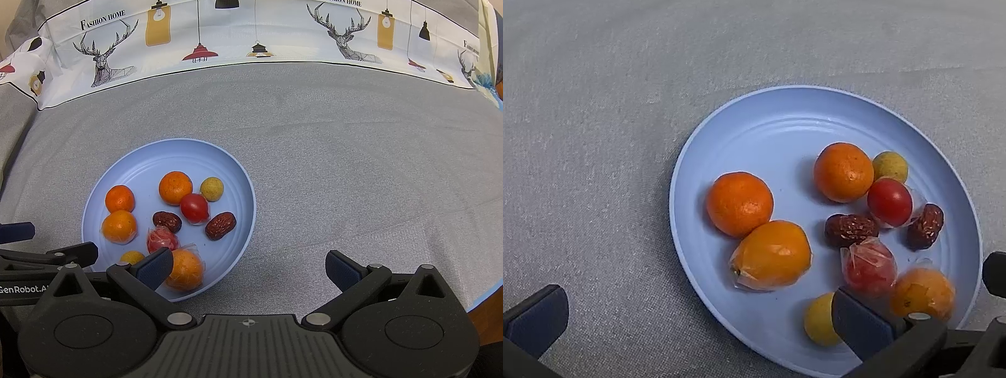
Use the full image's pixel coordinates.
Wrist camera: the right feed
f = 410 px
The small yellow fruit at (890, 166) appears at a camera distance of 24.9 cm.
To fit around the wrapped orange at (772, 256), the fingers should spread 4.2 cm.
